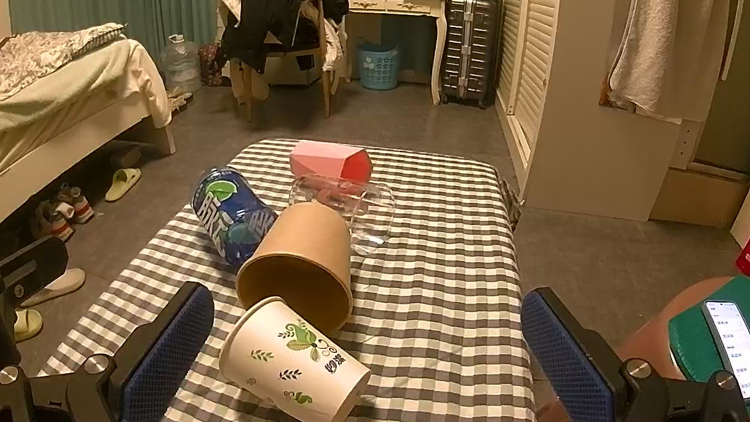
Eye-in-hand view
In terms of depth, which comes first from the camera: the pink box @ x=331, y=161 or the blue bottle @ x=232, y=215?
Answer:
blue bottle
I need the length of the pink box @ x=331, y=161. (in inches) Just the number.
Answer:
4.2
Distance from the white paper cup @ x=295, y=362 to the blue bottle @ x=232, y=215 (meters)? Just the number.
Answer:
0.158
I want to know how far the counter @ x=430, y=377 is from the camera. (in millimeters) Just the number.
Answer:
237
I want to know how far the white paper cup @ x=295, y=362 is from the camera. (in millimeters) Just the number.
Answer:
194
